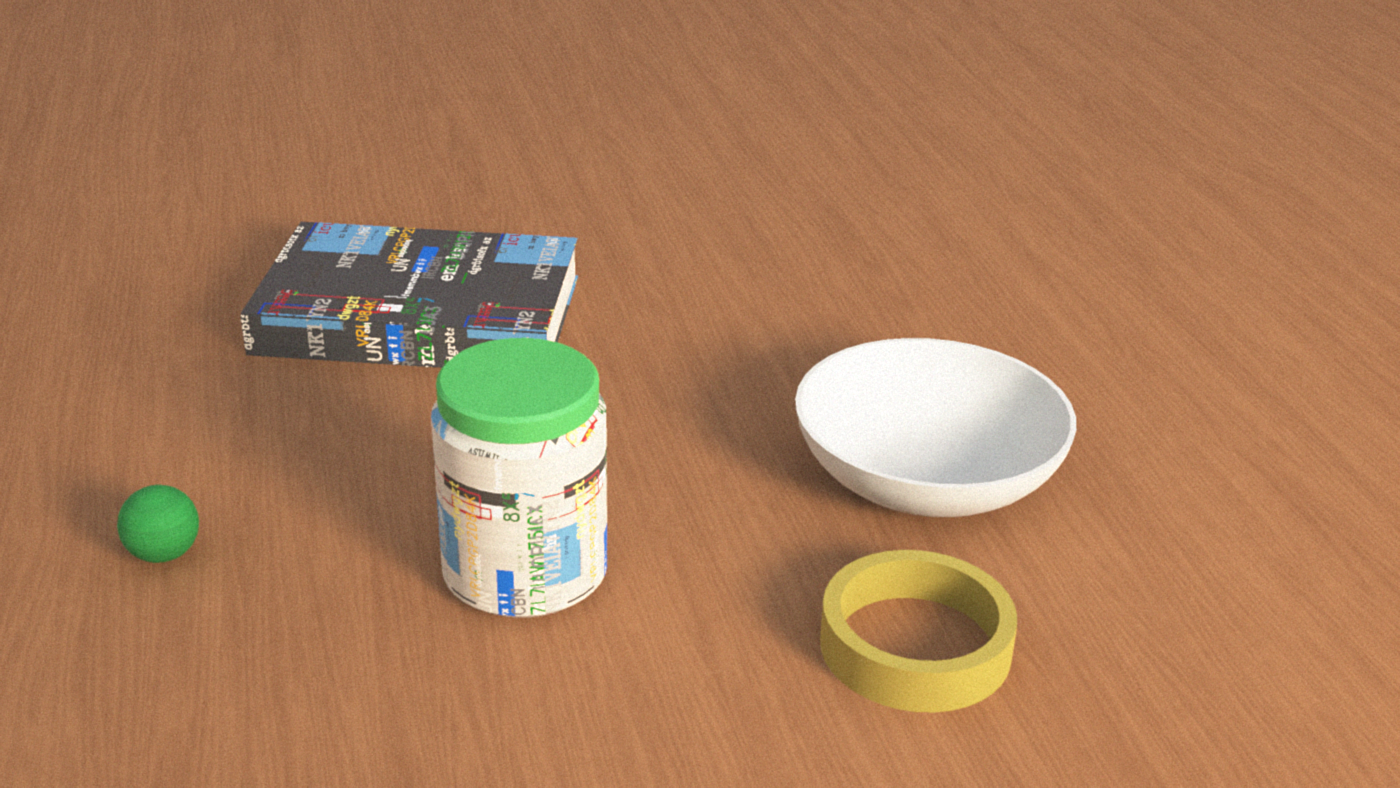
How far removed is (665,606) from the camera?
0.835m

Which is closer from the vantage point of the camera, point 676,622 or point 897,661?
point 897,661

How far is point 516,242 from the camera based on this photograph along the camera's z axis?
110.9 cm

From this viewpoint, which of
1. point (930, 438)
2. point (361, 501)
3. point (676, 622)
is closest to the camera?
point (676, 622)

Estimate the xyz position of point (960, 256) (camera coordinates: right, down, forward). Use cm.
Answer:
(18.3, -9.7, 117.2)

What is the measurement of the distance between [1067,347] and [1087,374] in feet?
0.111

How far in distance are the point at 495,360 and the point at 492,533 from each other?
8.3 cm

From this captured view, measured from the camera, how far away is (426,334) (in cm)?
101.5

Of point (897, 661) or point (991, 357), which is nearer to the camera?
point (897, 661)

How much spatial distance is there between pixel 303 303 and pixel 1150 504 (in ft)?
1.703

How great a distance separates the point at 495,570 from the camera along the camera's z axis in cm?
80.3

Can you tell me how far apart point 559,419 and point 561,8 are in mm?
915

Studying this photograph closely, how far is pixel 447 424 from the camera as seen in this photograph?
0.784 meters

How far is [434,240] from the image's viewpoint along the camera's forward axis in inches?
43.63

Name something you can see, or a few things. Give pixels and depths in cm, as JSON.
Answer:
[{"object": "bowl", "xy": [934, 425], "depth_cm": 97.3}, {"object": "book", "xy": [406, 293], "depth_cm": 104.5}]

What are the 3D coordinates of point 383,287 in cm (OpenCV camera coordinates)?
(-19.9, -6.7, 105.1)

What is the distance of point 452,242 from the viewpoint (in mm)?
1106

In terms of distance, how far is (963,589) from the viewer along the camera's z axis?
0.830 metres
